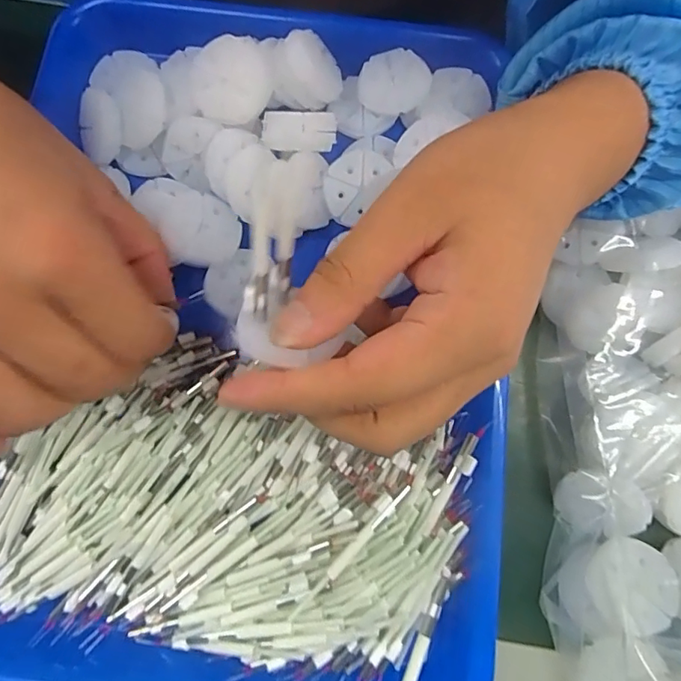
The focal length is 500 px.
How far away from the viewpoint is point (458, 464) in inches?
8.70

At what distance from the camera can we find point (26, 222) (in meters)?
0.149

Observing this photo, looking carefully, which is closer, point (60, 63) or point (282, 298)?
point (282, 298)

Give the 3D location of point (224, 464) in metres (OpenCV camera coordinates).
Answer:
(-0.053, 0.055, 0.235)

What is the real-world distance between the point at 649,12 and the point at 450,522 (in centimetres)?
22.4

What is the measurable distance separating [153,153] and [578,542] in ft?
0.913

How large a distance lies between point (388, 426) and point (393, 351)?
0.033 metres

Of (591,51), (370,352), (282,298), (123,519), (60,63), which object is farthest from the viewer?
(60,63)

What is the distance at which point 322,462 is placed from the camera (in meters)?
0.226

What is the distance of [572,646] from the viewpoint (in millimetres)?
235

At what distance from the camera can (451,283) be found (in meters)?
0.152

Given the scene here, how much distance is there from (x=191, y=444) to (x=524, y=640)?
0.181 metres

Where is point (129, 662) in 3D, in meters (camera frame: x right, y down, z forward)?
(-0.091, 0.138, 0.230)

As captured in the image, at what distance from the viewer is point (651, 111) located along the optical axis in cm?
18.6

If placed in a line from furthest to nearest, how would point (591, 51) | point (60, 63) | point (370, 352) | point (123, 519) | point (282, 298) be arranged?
point (60, 63)
point (123, 519)
point (591, 51)
point (282, 298)
point (370, 352)

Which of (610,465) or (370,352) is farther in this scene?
(610,465)

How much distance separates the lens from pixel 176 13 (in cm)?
25.5

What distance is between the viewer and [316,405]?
15.8 cm

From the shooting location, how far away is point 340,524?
8.56 inches

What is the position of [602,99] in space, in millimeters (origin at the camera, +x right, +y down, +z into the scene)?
(96, -89, 176)

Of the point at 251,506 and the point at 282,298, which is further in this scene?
the point at 251,506

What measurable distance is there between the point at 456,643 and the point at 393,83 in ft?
0.867

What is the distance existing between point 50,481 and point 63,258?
12.4 centimetres
